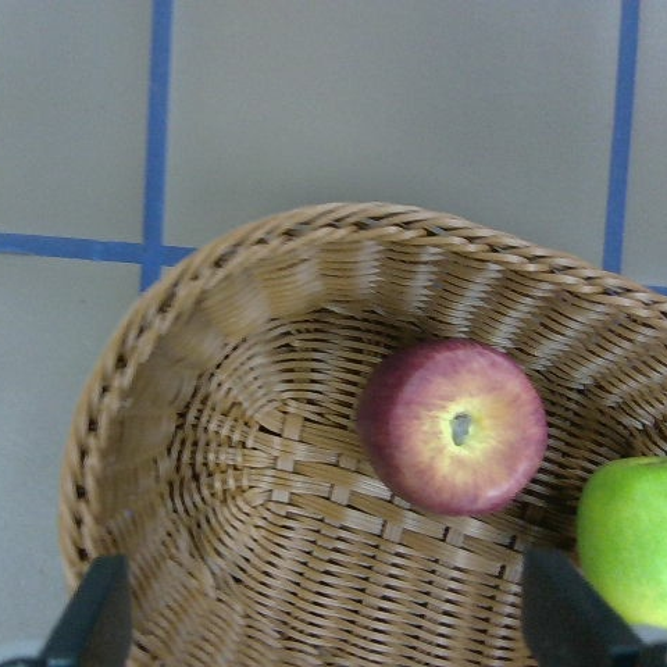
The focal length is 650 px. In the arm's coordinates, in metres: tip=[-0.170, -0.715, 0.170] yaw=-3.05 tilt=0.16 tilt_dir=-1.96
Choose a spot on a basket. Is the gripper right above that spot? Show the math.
Basket: pixel (217, 466)
Where the gripper would land: (278, 470)
Error right in the picture ≈ -0.029 m
Error up in the picture ≈ 0.003 m
Picture right, in the arm's axes = (cos(yaw), sin(yaw)) = (cos(-3.05), sin(-3.05)) = (-0.996, -0.091)
Picture up, in the arm's axes = (-sin(yaw), cos(yaw)) = (0.091, -0.996)
Move = error right × picture right + error up × picture up = -0.029 × (-0.996, -0.091) + 0.003 × (0.091, -0.996) = (0.029, 0.000) m
Target = tip + move = (-0.170, -0.715) + (0.029, 0.000) = (-0.141, -0.715) m
Length of the move = √(0.029² + 0.000²) = 0.029 m
Lined up (within 0.02 m)? 0.029 ≥ 0.02, so no
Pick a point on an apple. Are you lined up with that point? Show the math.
Apple: pixel (452, 413)
Where the gripper would land: (278, 470)
Error right in the picture ≈ 0.064 m
Error up in the picture ≈ 0.030 m
Picture right, in the arm's axes = (cos(yaw), sin(yaw)) = (cos(-3.05), sin(-3.05)) = (-0.996, -0.091)
Picture up, in the arm's axes = (-sin(yaw), cos(yaw)) = (0.091, -0.996)
Move = error right × picture right + error up × picture up = 0.064 × (-0.996, -0.091) + 0.030 × (0.091, -0.996) = (-0.061, -0.036) m
Target = tip + move = (-0.170, -0.715) + (-0.061, -0.036) = (-0.231, -0.751) m
Length of the move = √((-0.061)² + (-0.036)²) = 0.071 m
Lined up (within 0.02 m)? 0.071 ≥ 0.02, so no
